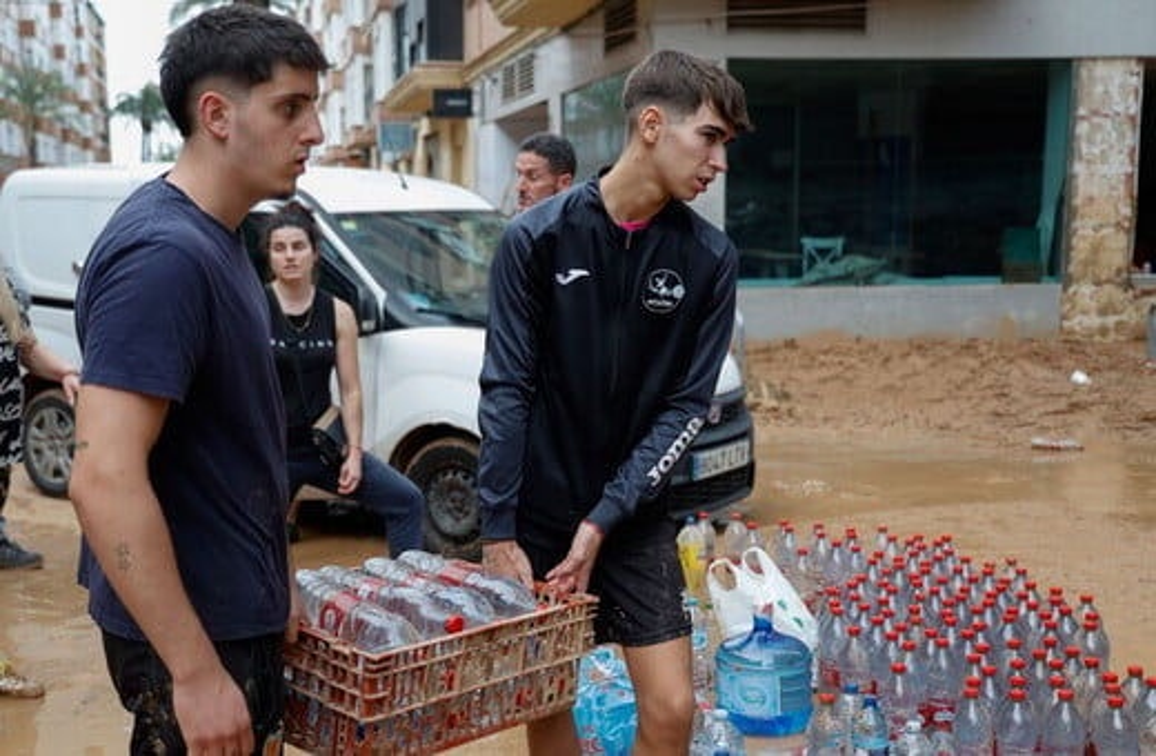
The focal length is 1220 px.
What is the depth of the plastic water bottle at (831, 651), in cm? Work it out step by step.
Endpoints: (837, 603), (826, 689)
Real span ≈ 32.9 cm
Apparent span = √((837 − 826)² + (689 − 603)²) = 87 px
Distance = focal length × real span ÷ apparent span = 1220 × 32.9 ÷ 87 = 461.4 cm
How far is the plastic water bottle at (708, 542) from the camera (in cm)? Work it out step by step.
Endpoints: (700, 512), (707, 566)
Real span ≈ 27.5 cm
Apparent span = √((707 − 700)² + (566 − 512)²) = 54 px
Distance = focal length × real span ÷ apparent span = 1220 × 27.5 ÷ 54 = 621.3 cm
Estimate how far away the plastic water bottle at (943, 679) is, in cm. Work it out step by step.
Endpoints: (942, 636), (943, 712)
Real span ≈ 26.5 cm
Apparent span = √((943 − 942)² + (712 − 636)²) = 76 px
Distance = focal length × real span ÷ apparent span = 1220 × 26.5 ÷ 76 = 425.4 cm
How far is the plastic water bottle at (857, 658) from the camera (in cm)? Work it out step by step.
Endpoints: (855, 625), (861, 690)
Real span ≈ 24.1 cm
Apparent span = √((861 − 855)² + (690 − 625)²) = 65 px
Distance = focal length × real span ÷ apparent span = 1220 × 24.1 ÷ 65 = 452.3 cm
